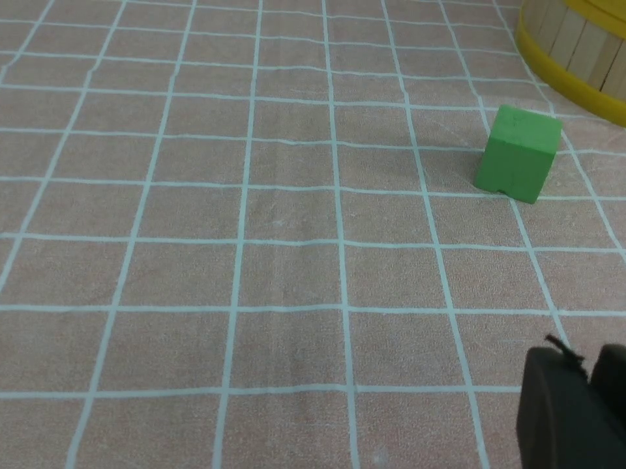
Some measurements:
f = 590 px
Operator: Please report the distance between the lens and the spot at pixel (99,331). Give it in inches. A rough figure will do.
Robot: It's 10 inches away.
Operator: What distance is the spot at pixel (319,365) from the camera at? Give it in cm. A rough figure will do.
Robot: That's 24 centimetres.
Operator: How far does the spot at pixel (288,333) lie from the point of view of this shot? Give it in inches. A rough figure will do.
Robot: Its depth is about 10 inches.
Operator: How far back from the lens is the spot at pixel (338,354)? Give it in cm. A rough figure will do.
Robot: The camera is 25 centimetres from the spot at pixel (338,354).
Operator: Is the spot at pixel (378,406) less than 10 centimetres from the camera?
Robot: no
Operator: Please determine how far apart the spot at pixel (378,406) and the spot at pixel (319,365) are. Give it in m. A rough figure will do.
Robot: It's about 0.03 metres.
